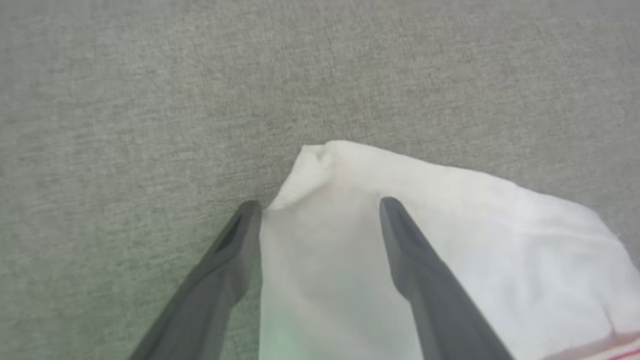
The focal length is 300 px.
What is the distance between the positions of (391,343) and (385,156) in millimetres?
74

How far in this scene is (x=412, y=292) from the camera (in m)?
0.075

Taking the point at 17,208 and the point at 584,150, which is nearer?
the point at 17,208

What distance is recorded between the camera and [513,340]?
0.114 m

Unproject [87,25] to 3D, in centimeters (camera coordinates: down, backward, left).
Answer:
(-6.2, -12.2, 9.4)

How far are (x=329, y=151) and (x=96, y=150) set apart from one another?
8.7cm

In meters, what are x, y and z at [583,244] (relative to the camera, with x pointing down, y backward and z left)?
(0.029, -0.125, -0.118)

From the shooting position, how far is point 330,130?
4.79 inches

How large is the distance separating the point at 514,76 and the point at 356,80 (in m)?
0.075

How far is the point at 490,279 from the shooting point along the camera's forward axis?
0.118 meters

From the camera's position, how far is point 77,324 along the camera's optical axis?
105 mm

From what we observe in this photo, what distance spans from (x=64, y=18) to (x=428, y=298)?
16.8cm

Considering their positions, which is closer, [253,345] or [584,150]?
[253,345]

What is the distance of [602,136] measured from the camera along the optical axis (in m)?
0.133

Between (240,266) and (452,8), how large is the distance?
143 mm

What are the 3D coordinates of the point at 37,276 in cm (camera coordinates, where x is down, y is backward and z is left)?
(3.4, -10.7, 10.0)

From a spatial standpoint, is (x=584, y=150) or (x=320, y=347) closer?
(x=320, y=347)

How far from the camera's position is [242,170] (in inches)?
4.60

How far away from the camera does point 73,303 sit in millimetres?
106

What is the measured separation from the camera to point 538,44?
5.42 inches

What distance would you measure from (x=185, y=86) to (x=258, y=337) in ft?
0.328
